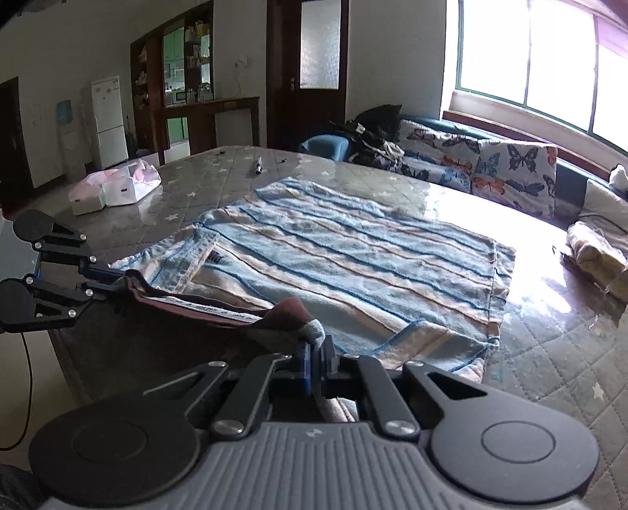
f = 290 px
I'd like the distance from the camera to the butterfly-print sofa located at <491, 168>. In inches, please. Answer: 60.2
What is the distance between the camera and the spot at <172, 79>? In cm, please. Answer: 360.2
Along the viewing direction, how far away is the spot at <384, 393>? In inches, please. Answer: 2.8
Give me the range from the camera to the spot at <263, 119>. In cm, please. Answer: 260.4
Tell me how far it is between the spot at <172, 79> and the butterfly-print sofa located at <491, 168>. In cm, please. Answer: 473.2
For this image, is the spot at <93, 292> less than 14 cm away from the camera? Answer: No.
